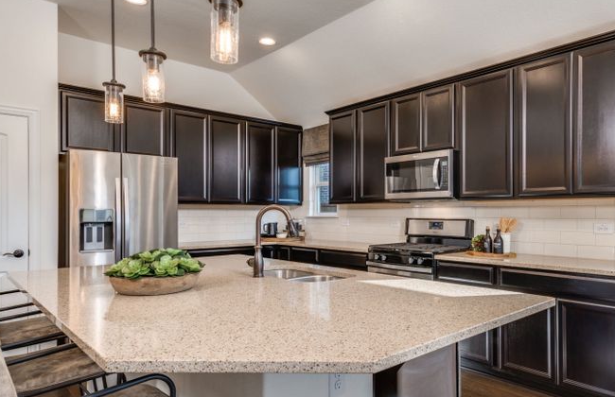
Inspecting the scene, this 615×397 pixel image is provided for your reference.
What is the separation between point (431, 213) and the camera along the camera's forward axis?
13.6 feet

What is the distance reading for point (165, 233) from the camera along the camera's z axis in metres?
4.33

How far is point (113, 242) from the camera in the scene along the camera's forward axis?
4.01 meters

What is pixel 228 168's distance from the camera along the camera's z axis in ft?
16.7

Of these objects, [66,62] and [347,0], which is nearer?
[347,0]

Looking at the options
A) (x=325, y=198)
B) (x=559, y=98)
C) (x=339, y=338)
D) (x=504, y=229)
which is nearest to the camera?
(x=339, y=338)

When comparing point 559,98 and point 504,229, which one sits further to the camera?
point 504,229

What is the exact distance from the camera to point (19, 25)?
12.6ft

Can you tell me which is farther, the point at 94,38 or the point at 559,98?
the point at 94,38

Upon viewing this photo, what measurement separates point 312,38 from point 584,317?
11.0ft

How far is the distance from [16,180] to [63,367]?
2.42m

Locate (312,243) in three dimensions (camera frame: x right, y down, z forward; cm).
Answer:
(7, 50, 484)

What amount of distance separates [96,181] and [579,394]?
3.98 metres

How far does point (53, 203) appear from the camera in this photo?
3934mm

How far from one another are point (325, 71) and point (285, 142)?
1171 millimetres

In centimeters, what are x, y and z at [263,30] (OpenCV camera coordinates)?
(-39, -157, 425)

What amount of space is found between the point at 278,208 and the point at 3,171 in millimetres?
2645

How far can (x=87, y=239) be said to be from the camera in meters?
3.90

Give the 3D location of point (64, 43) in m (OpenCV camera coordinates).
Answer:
(-2.27, -1.47, 4.48)

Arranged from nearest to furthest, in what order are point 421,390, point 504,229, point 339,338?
point 339,338 → point 421,390 → point 504,229

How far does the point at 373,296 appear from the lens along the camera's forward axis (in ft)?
5.71

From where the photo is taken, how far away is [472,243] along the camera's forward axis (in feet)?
11.4

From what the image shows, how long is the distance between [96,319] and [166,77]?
4096 millimetres
